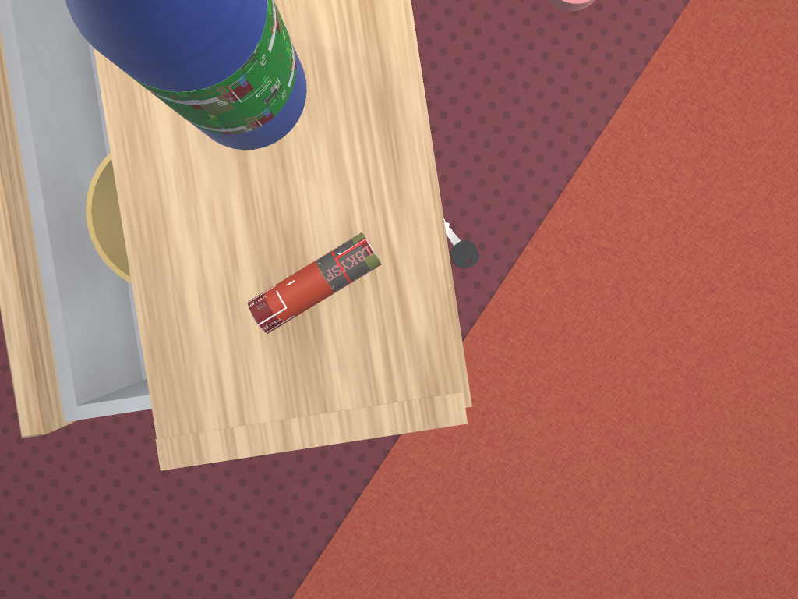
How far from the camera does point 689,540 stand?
60.25 inches

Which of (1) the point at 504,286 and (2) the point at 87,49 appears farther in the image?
(1) the point at 504,286

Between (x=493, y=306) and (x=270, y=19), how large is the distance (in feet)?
4.191

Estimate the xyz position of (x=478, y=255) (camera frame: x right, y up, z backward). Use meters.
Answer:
(0.074, 0.041, -0.705)

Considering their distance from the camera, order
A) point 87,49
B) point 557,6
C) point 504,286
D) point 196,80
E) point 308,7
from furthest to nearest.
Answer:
point 504,286, point 557,6, point 87,49, point 308,7, point 196,80

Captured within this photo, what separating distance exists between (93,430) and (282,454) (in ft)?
0.586

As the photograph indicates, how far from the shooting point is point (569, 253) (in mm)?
1515

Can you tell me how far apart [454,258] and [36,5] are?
394mm

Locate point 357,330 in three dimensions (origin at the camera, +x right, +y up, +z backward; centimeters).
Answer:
(-2.1, -1.5, -37.7)

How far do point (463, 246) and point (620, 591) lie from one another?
111.5 cm

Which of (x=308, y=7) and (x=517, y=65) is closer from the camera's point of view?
(x=308, y=7)

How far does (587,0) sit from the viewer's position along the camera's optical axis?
26.94 inches

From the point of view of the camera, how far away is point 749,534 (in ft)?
5.022

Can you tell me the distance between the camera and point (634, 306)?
4.981 ft

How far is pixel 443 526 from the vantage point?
152.7 cm

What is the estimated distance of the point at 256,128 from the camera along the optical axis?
0.335 meters

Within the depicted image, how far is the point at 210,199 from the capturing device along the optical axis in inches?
14.76
